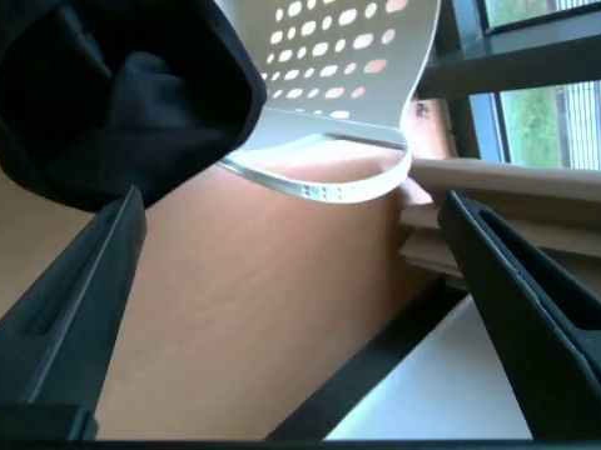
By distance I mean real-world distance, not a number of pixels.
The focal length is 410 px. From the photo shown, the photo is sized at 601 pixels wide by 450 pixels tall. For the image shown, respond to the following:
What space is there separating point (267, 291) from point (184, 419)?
228mm

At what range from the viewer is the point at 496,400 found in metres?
0.562

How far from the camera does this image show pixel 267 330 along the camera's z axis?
0.637 meters

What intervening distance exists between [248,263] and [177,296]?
113mm

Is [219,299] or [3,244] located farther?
[219,299]

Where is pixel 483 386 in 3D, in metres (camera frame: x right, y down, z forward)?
(0.252, 0.225, 0.581)

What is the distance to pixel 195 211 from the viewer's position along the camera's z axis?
1.744ft

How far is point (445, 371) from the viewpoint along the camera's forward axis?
2.034ft

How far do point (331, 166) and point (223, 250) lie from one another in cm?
23.5

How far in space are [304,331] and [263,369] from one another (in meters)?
0.091

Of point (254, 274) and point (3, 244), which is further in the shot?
point (254, 274)

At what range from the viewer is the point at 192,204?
1.729 feet

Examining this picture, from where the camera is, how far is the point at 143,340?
531mm

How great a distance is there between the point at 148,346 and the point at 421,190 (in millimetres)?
547

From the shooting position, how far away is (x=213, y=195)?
54.0cm

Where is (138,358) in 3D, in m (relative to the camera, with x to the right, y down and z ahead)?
(-0.221, 0.182, 0.532)

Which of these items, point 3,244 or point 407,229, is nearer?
point 3,244

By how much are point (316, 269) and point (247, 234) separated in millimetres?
141

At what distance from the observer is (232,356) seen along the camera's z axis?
24.12 inches

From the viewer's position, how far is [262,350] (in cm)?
64.1

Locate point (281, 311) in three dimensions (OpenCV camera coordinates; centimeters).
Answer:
(-3.2, 13.8, 64.3)
